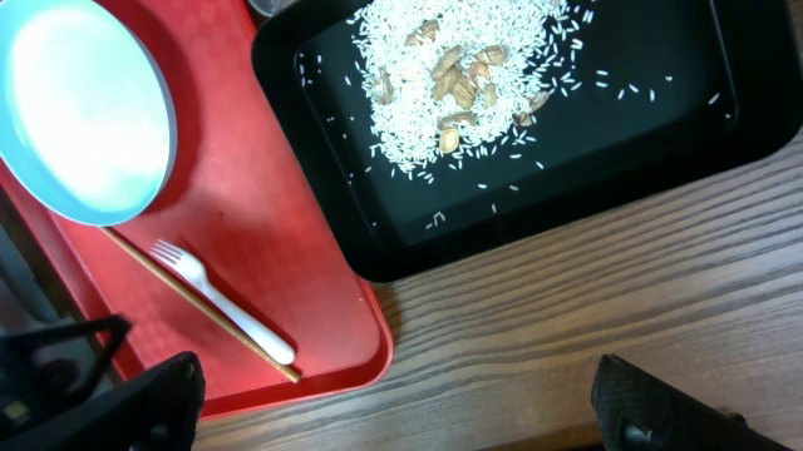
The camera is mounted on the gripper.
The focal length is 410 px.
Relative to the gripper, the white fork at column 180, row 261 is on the left.
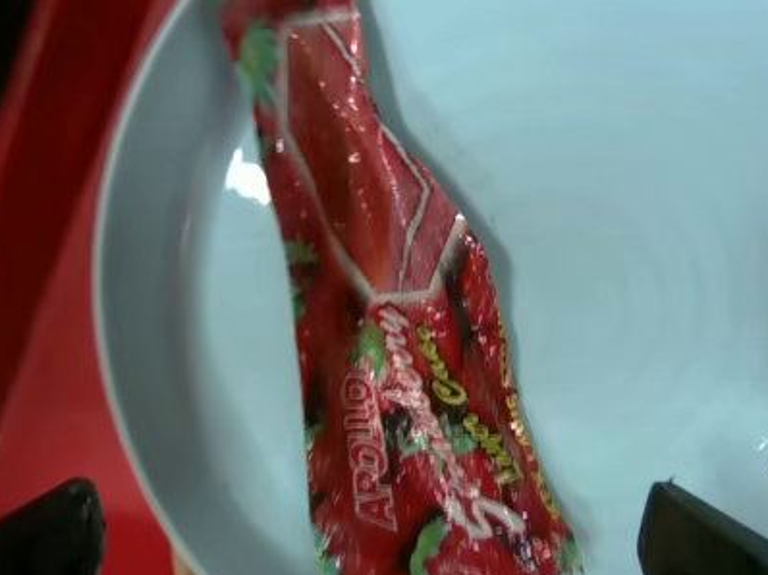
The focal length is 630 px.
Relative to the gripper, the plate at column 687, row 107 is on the right.
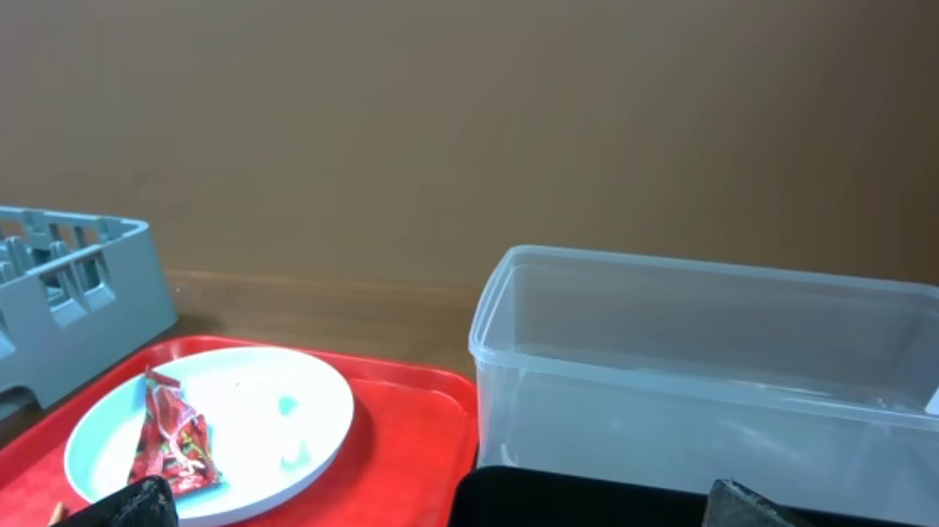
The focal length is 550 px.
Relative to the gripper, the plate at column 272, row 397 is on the left.
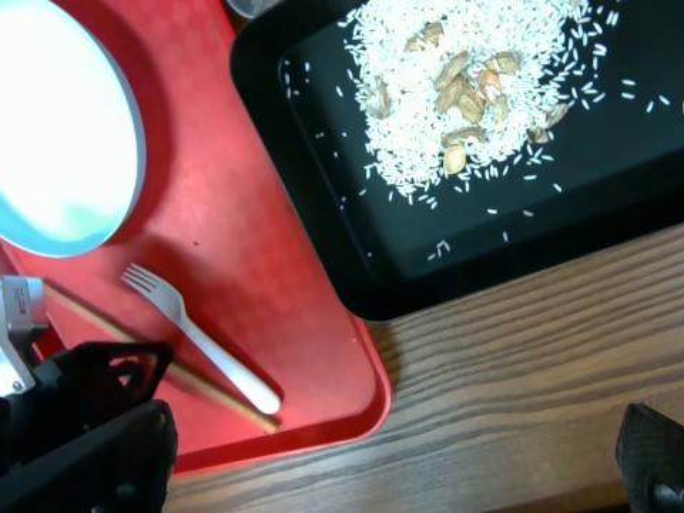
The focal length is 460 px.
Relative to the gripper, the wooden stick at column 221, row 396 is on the left.
